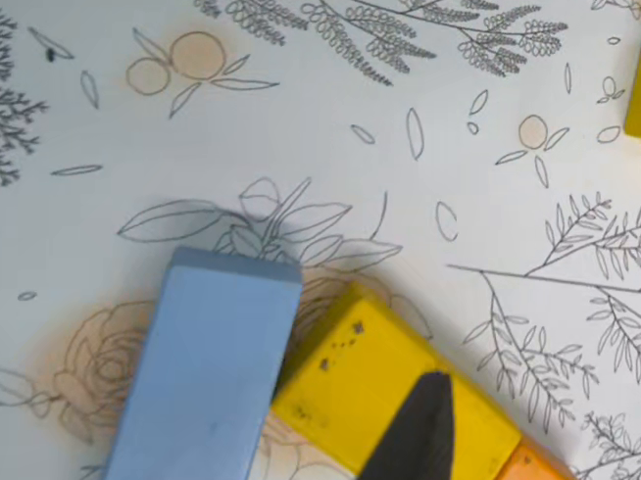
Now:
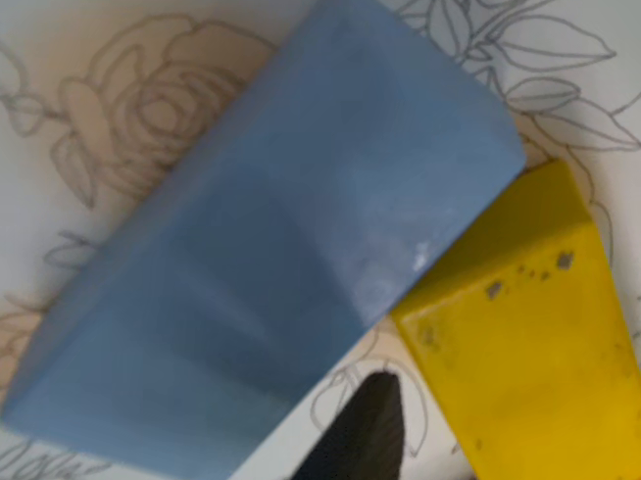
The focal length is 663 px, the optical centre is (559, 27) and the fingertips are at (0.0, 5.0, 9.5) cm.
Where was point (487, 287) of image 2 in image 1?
[320, 365]
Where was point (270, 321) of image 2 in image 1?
[202, 457]
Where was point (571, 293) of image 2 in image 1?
[375, 345]
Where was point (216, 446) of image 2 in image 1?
out of view
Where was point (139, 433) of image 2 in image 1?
out of view
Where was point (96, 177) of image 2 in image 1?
[88, 424]
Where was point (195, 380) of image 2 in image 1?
out of view
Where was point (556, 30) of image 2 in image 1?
[309, 212]
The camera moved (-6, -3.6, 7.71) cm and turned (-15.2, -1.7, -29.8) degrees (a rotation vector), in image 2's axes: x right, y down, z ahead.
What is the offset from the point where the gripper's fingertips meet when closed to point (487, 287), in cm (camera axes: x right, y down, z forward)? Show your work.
Match in image 1: (320, 365)
Lens distortion: small
Corrected for the turn = (320, 365) rotated by (15.2, 1.7, 29.8) degrees = (274, 29)
Disparity in y = 29 - 287 = -258 px
Pixels from centre = 29 - 27 = 2 px
Depth = (focal length * move down - pixels from centre * move ahead) / disparity = (663 * (-3.6) - 2 * 7.71) / (-258) = (-2386.8 - 15.42) / (-258) = -2402.22 / (-258) = 9.3 cm
Right of the camera ≈ -1.0 cm
Down from the camera ≈ 3.4 cm
From the fingertips = (right, down, depth) - fingertips = (-1.0, 3.4, 9.3) - (0.0, 5.0, 9.5) = (-1.0, -1.6, -0.2) cm
Between the fingers? maybe
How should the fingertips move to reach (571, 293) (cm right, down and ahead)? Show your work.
Match in image 1: (375, 345)
Lens distortion: small
Corrected for the turn = (375, 345) rotated by (15.2, 1.7, 29.8) degrees = (326, 39)
Disparity in y = 39 - 293 = -254 px
Pixels from centre = 39 - 27 = 12 px
Depth = (focal length * move down - pixels from centre * move ahead) / disparity = (663 * (-3.6) - 12 * 7.71) / (-254) = (-2386.8 - 92.52) / (-254) = -2479.32 / (-254) = 9.8 cm
Right of the camera ≈ 0.2 cm
Down from the camera ≈ 3.7 cm
From the fingertips = (right, down, depth) - fingertips = (0.2, 3.7, 9.8) - (0.0, 5.0, 9.5) = (0.2, -1.3, 0.3) cm
Between the fingers? maybe
